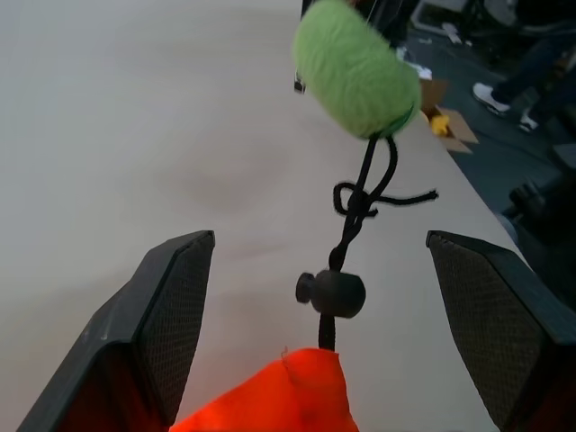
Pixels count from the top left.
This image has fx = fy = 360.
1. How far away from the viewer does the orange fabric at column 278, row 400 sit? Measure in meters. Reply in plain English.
The orange fabric at column 278, row 400 is at a depth of 0.088 meters.
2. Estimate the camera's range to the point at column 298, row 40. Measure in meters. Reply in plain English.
The point at column 298, row 40 sits 0.115 meters from the camera.
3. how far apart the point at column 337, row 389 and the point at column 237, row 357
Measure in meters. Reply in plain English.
The distance separating the point at column 337, row 389 and the point at column 237, row 357 is roughly 0.029 meters.
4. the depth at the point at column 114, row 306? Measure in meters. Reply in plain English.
The estimated depth of the point at column 114, row 306 from the camera is 0.063 meters.
